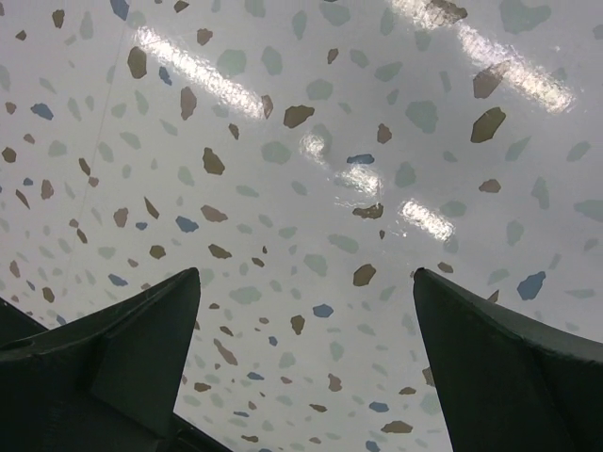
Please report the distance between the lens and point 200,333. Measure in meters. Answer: ~0.325 m
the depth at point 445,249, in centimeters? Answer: ~23.1 cm
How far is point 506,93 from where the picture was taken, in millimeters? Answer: ~187 mm
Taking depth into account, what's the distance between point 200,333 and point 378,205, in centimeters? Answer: ~19.8 cm
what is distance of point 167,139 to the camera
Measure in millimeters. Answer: ~253 mm
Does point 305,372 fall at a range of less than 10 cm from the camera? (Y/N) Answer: N
